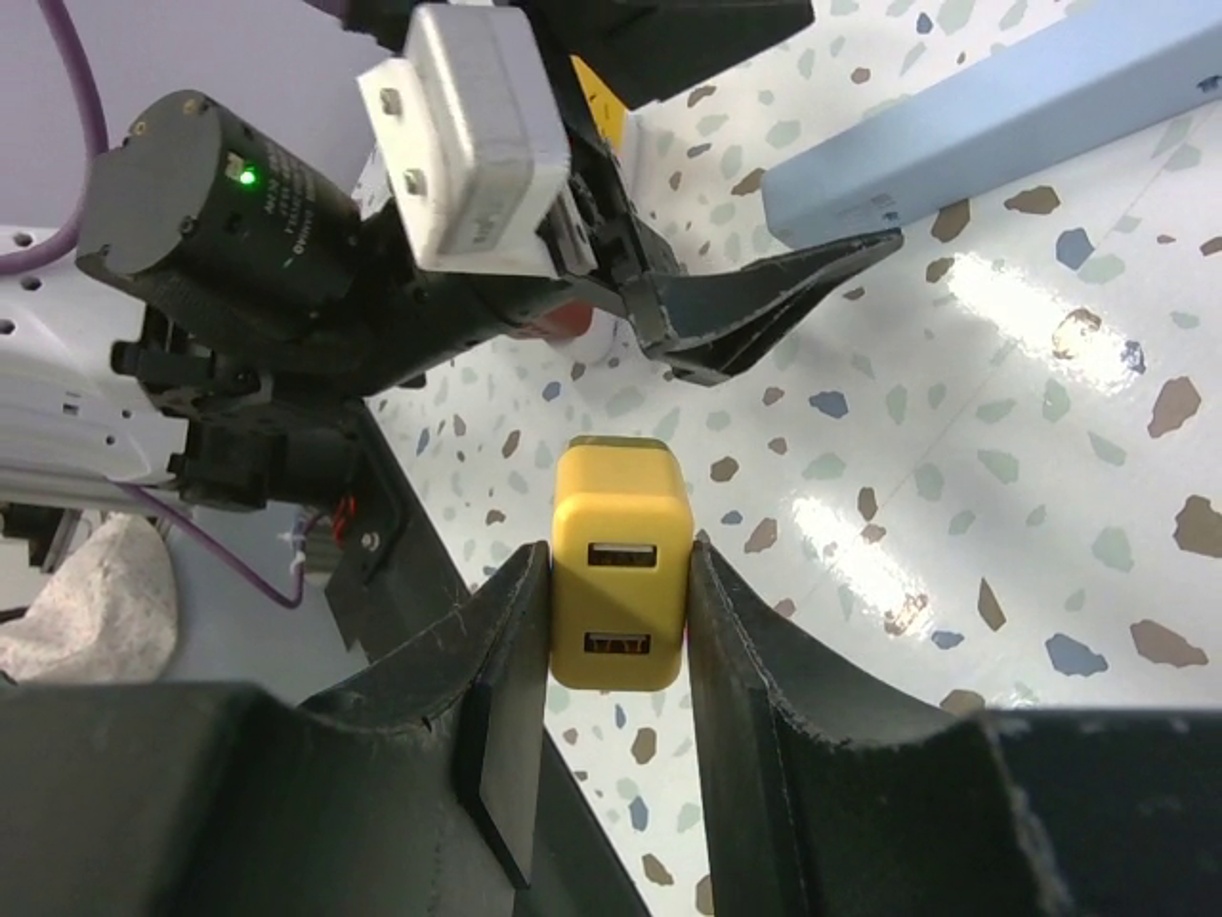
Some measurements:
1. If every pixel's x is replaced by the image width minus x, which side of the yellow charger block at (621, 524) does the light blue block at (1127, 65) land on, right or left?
left
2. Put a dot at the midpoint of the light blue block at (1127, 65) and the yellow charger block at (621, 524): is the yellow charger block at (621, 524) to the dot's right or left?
left
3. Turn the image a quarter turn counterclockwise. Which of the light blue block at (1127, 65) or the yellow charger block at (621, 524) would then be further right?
the yellow charger block
